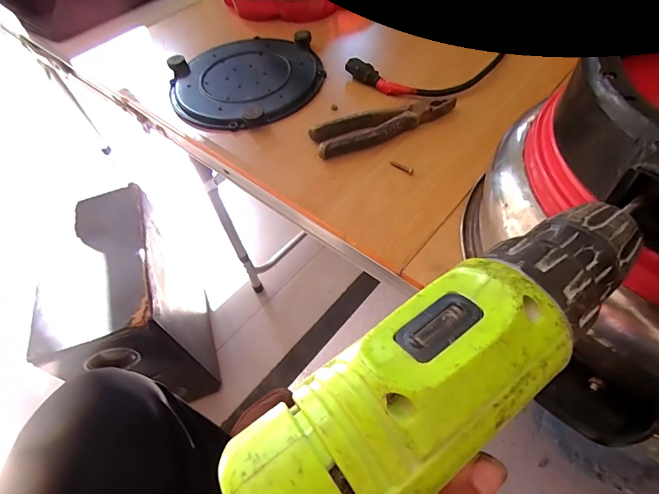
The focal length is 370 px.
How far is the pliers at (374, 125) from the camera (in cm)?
41.3
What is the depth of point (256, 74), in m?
0.475
